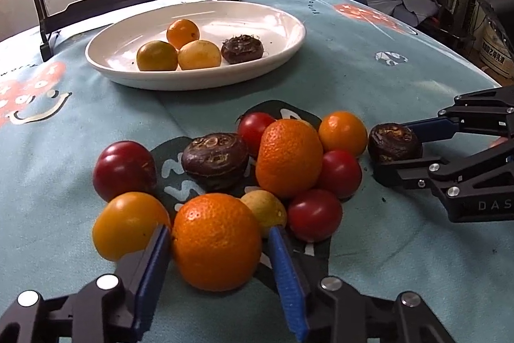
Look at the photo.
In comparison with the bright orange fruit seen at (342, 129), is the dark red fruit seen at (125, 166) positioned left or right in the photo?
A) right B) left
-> B
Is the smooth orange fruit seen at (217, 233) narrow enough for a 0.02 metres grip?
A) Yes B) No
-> B
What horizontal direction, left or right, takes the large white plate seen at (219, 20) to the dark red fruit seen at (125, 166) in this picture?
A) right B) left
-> B
